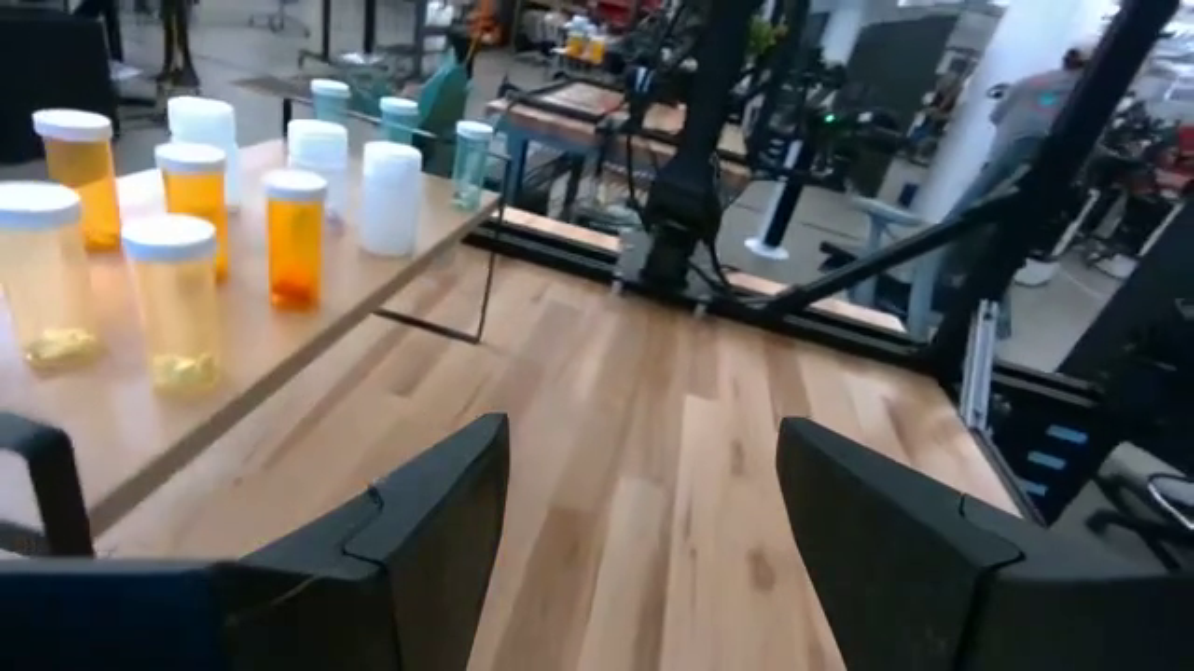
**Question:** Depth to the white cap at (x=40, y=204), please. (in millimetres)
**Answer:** 194 millimetres

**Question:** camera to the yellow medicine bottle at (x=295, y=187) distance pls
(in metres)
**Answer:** 0.269 metres

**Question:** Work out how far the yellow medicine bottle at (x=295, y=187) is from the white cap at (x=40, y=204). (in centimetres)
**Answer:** 9.1 centimetres

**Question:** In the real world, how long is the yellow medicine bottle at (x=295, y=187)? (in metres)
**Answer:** 0.065 metres

